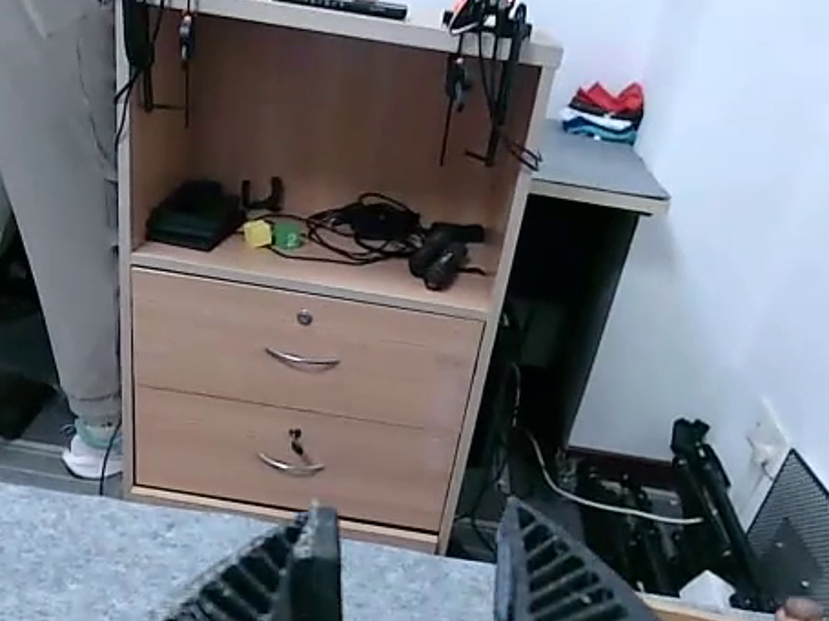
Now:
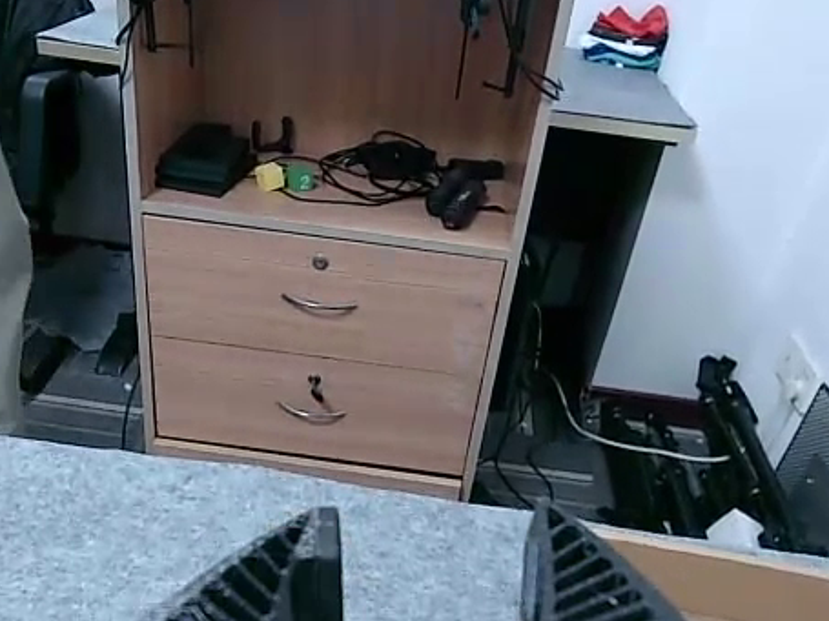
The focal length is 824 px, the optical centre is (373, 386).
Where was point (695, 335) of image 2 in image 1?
[668, 399]
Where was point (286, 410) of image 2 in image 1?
[266, 462]
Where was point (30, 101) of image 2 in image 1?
hidden
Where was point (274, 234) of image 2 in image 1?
[260, 288]
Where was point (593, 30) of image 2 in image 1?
[572, 103]
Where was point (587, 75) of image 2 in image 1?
[566, 147]
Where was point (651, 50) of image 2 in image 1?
[627, 124]
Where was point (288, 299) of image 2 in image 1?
[272, 353]
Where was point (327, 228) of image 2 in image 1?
[312, 285]
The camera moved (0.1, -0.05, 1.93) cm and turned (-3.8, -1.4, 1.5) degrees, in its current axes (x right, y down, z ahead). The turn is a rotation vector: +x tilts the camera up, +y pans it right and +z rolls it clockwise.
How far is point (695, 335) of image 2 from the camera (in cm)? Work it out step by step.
Same point in image 1: (668, 399)
Lens distortion: small
Without the rotation = (668, 399) rotated by (3.8, 1.4, -1.5) degrees = (691, 336)
Parallax in x = 691 - 695 = -4 px, too small to triangulate
Depth by eye ≈ 164.4 cm
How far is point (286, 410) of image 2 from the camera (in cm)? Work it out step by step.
Same point in image 1: (266, 462)
Lens distortion: small
Without the rotation = (266, 462) rotated by (3.8, 1.4, -1.5) degrees = (288, 409)
Parallax in x = 288 - 286 = 2 px, too small to triangulate
Depth by eye ≈ 128.0 cm
